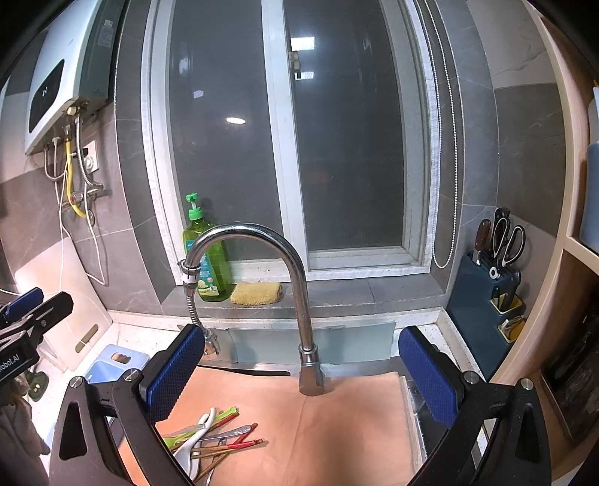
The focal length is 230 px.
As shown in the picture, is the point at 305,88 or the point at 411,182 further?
the point at 411,182

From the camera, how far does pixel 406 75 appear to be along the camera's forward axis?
421 millimetres

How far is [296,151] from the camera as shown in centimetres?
50.9

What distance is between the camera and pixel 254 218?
1.962 ft

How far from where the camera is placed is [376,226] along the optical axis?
0.61 m

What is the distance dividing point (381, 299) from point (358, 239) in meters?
0.18

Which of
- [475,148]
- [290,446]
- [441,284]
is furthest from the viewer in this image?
[441,284]

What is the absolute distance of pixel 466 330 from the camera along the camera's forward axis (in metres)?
0.42

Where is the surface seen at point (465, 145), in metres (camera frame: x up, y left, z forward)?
(0.244, -0.351, 0.356)

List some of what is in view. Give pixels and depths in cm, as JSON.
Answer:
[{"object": "yellow sponge", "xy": [257, 294], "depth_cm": 57.5}, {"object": "board", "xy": [337, 419], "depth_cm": 32.2}, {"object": "chrome faucet", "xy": [300, 299], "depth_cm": 34.5}, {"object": "knife block", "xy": [487, 284], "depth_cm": 35.7}]

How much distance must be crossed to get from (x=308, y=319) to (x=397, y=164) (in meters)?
0.46

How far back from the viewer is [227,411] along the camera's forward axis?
0.34 m

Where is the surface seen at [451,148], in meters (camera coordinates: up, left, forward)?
(0.257, -0.349, 0.406)

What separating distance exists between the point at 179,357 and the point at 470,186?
56.7cm

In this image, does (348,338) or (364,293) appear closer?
(348,338)

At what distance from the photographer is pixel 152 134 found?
477mm

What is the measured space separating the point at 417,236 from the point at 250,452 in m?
0.67

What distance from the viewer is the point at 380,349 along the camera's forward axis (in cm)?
45.8
